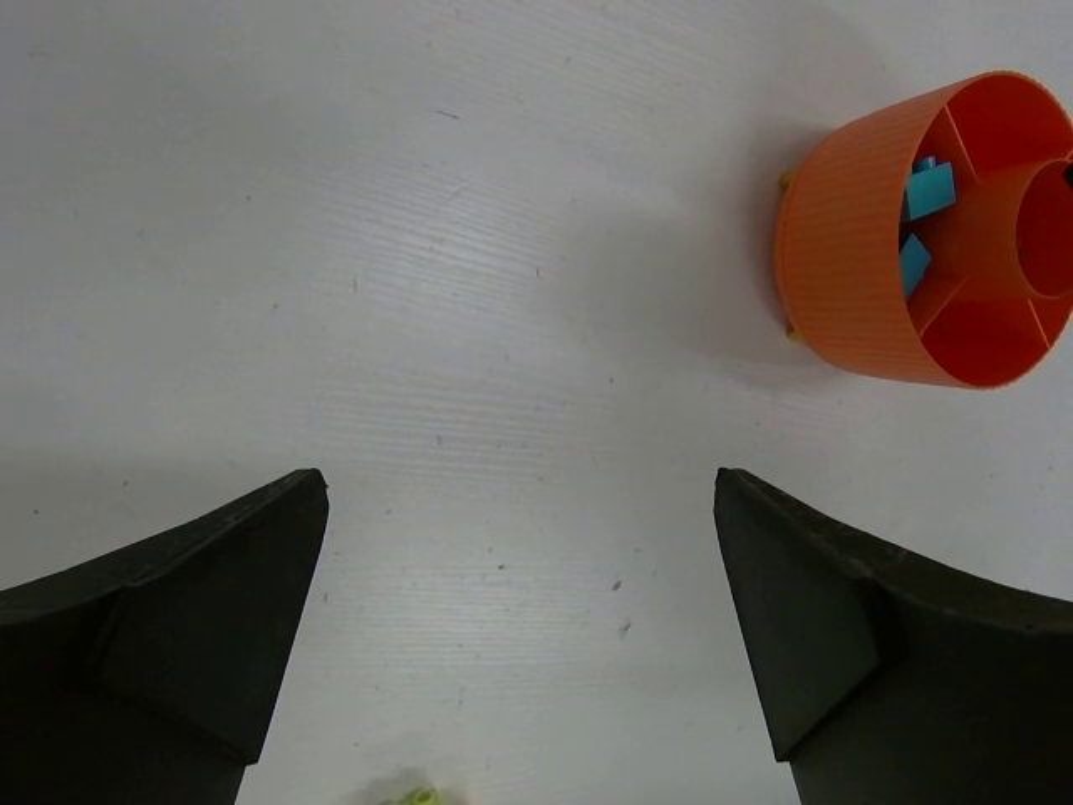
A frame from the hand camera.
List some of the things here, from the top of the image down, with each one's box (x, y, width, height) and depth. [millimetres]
1. orange plastic container: [775, 72, 298, 317], 304 mm
2. blue block: [902, 163, 54, 58], 295 mm
3. blue block: [900, 235, 32, 62], 308 mm

